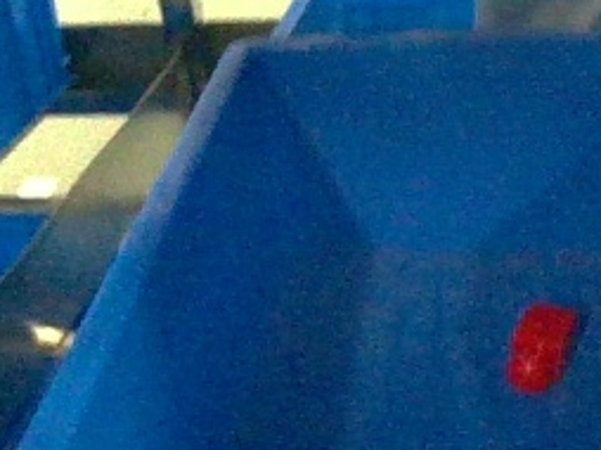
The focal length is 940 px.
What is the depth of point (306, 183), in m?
0.698
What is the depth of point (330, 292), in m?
0.692
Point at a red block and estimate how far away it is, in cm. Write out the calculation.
Location: (543, 346)
Endpoints: (529, 393), (552, 303)
Apparent size = √((552 − 529)² + (393 − 303)²) = 93 px
Physical size ≈ 6.0 cm
Distance = focal length × physical size ÷ apparent size = 940 × 6.0 ÷ 93 = 60.6 cm
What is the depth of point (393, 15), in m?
1.030
